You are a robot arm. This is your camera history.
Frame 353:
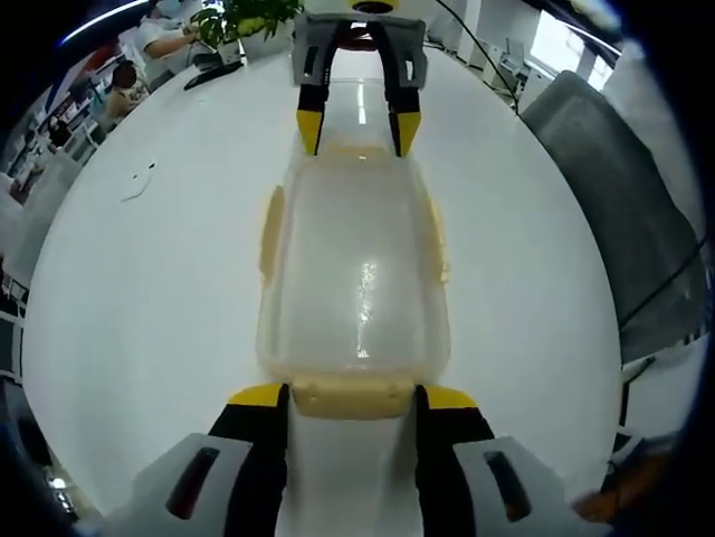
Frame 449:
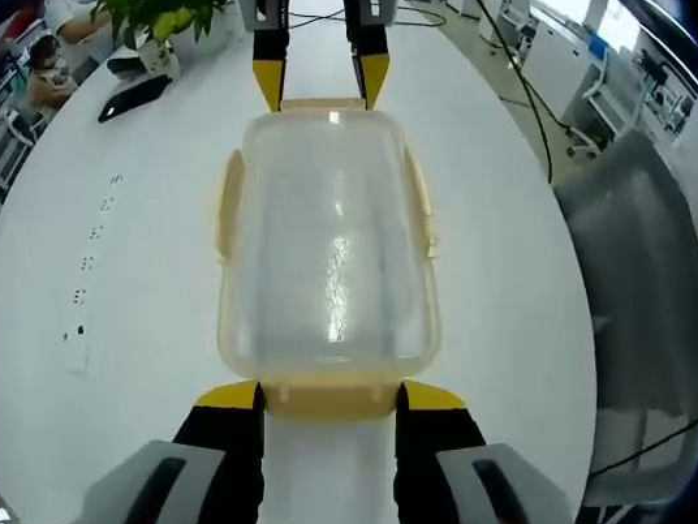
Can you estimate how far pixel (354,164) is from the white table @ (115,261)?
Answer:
Best guess: 27.4 centimetres.
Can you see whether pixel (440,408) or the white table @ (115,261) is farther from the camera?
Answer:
The white table @ (115,261) is more distant.
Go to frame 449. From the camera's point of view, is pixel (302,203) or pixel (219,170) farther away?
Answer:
It would be pixel (219,170).
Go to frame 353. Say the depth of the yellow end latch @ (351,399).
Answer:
Looks like 10.8 centimetres.
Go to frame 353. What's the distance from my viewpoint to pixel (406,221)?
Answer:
I'd say 16.7 centimetres.
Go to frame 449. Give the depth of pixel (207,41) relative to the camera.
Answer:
I'd say 36.9 centimetres.
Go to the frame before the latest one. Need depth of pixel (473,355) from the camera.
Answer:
Around 13.1 centimetres.
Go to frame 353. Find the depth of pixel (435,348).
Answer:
About 13.3 centimetres.
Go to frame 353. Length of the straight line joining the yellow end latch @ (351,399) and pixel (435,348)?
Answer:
About 6.0 centimetres, straight-line.
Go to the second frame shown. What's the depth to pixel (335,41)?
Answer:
That's 41.9 centimetres.
